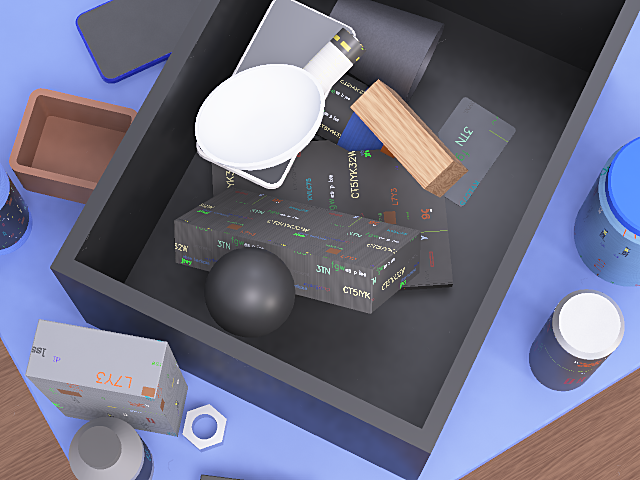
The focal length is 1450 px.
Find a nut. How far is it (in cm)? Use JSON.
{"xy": [197, 416], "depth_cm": 116.0}
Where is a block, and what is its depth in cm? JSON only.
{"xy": [409, 139], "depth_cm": 111.3}
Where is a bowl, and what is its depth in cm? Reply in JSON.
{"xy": [260, 117], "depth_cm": 112.5}
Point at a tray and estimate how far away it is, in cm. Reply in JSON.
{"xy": [66, 143], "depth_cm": 124.0}
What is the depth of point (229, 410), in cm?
117.8
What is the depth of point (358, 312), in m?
1.20
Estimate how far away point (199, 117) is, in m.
1.11
